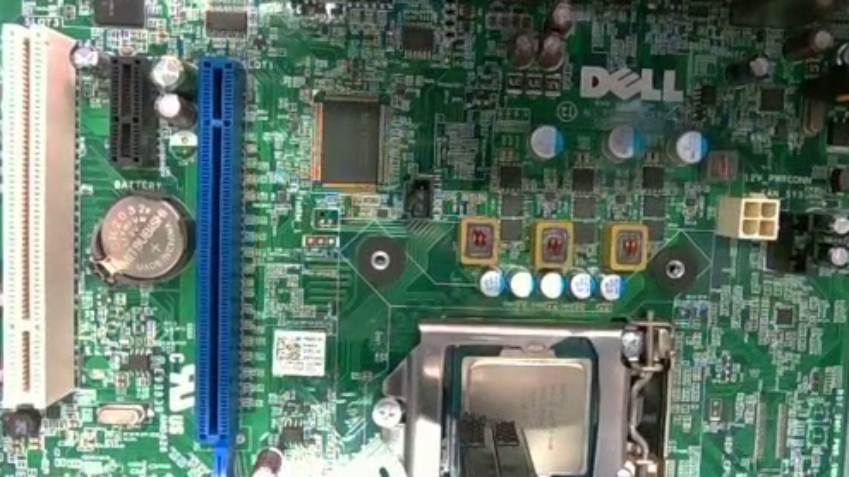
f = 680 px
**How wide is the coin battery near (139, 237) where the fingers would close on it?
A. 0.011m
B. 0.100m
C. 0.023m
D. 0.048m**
C

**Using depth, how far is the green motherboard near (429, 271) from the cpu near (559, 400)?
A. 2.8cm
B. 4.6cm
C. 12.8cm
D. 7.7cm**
B

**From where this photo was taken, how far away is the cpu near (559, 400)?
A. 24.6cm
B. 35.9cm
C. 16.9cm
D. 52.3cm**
C

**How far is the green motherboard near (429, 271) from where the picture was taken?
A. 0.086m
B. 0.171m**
B

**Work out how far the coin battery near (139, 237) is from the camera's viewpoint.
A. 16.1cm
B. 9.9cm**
A

